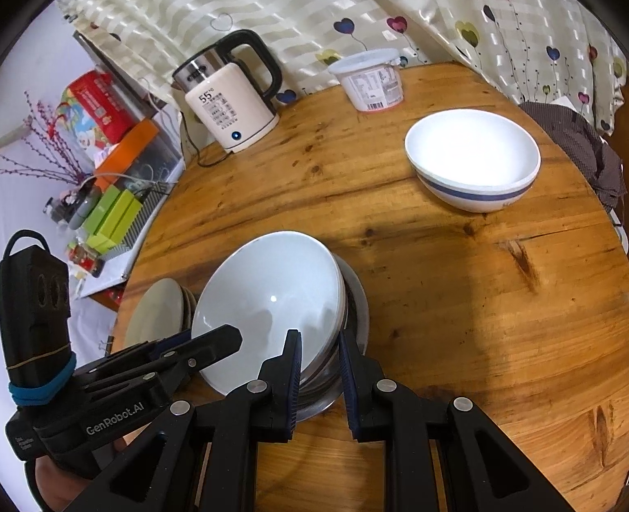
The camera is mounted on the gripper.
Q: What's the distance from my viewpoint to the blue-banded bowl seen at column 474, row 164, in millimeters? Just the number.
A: 179
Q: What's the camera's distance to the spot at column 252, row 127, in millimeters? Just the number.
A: 454
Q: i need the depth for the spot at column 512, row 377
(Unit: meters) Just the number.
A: 0.110
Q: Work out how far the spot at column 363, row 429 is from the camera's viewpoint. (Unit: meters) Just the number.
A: 0.061
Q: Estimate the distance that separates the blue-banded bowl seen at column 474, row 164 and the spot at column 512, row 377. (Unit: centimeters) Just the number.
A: 17.4
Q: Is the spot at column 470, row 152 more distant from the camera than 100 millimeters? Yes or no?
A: Yes.
